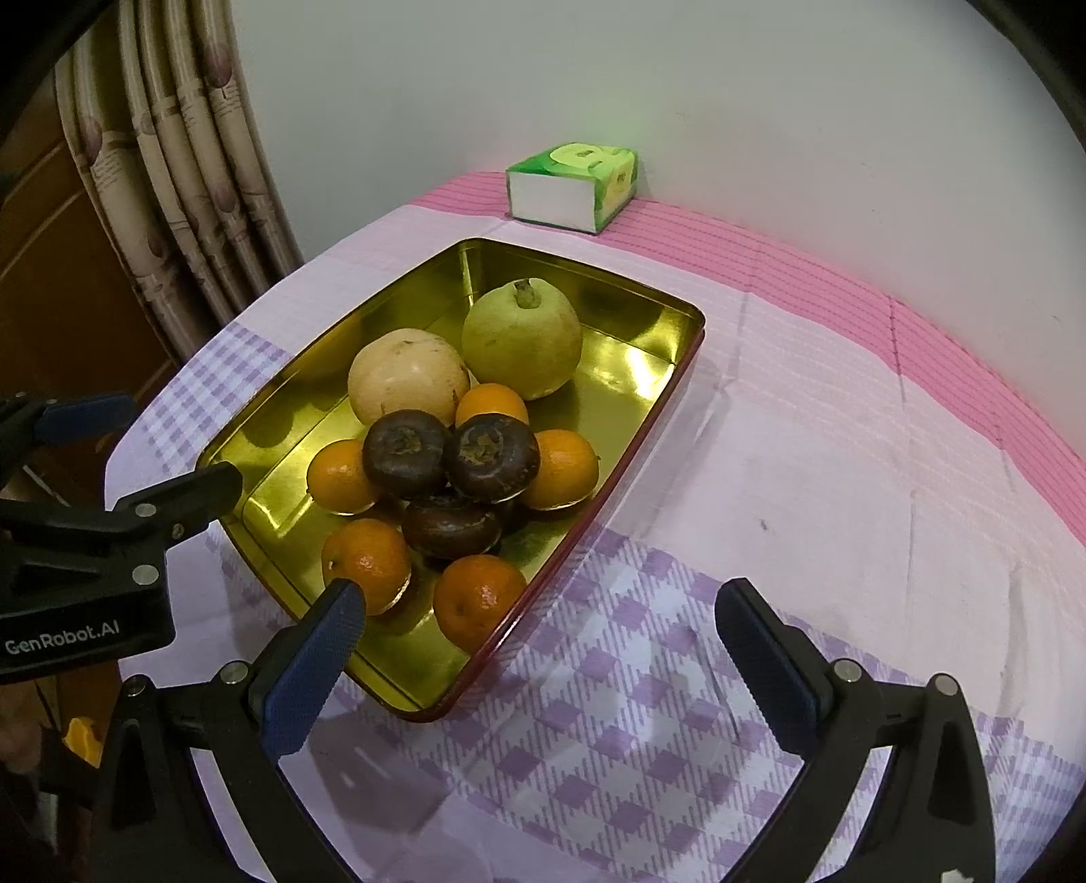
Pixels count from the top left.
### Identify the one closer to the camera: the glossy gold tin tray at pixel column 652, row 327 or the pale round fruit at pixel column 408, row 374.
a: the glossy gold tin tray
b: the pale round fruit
b: the pale round fruit

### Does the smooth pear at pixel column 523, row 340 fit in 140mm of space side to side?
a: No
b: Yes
b: Yes

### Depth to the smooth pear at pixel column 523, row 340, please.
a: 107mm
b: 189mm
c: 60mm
b: 189mm

